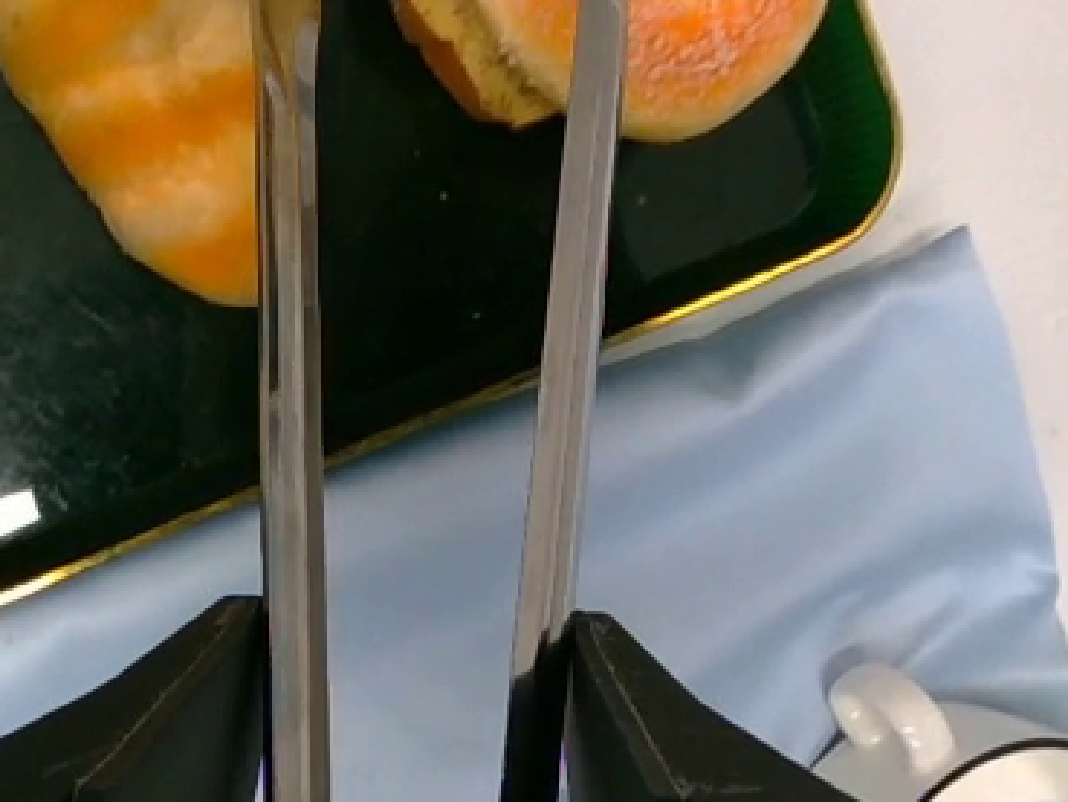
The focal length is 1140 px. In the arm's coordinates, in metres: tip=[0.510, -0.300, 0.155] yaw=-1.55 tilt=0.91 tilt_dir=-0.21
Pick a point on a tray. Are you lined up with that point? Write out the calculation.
Tray: pixel (397, 233)
Where the gripper would land if lowered vertically: (278, 569)
Offset right in the picture ≈ 0.027 m
Offset up in the picture ≈ 0.081 m
Picture right, in the arm's axes = (cos(yaw), sin(yaw)) = (cos(-1.55), sin(-1.55)) = (0.021, -1.000)
Picture up, in the arm's axes = (-sin(yaw), cos(yaw)) = (1.000, 0.021)
Move = offset right × picture right + offset up × picture up = 0.027 × (0.021, -1.000) + 0.081 × (1.000, 0.021) = (0.082, -0.025) m
Target = tip + move = (0.510, -0.300) + (0.082, -0.025) = (0.592, -0.325) m
Distance to move = √(0.082² + (-0.025)²) = 0.086 m
Lined up (within 0.02 m)? 0.086 ≥ 0.02, so no
